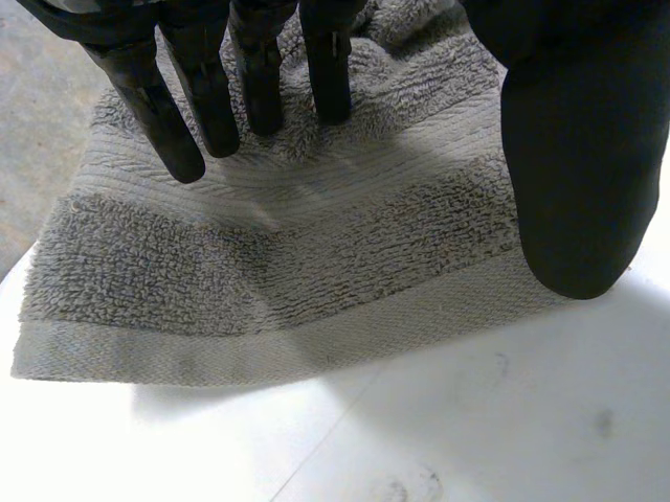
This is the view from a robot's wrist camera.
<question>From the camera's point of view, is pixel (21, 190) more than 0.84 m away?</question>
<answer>no</answer>
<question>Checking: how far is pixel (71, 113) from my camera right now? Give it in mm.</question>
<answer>Maybe 501 mm.</answer>
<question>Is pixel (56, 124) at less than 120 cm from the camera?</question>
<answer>yes</answer>
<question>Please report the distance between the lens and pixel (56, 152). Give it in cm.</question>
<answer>Pixel (56, 152) sits about 50.9 cm away.</answer>
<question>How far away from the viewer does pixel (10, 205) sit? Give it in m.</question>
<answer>Around 0.507 m.</answer>
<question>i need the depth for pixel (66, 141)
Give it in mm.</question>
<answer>I'd say 510 mm.</answer>
